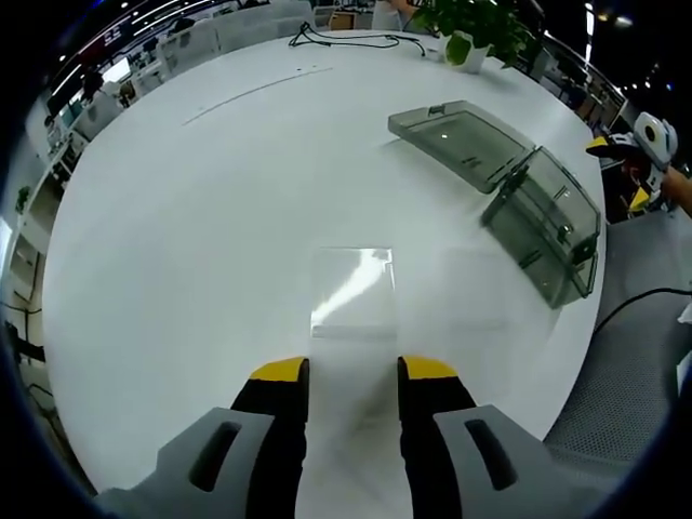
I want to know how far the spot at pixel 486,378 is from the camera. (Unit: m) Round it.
About 0.12 m.
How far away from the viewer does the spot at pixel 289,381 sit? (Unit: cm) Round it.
About 9 cm.
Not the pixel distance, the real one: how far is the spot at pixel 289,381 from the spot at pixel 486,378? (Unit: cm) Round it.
About 12 cm.
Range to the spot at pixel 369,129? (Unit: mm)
About 218 mm.
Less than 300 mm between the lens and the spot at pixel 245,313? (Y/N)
Y.
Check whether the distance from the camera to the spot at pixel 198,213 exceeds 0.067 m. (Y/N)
Y.
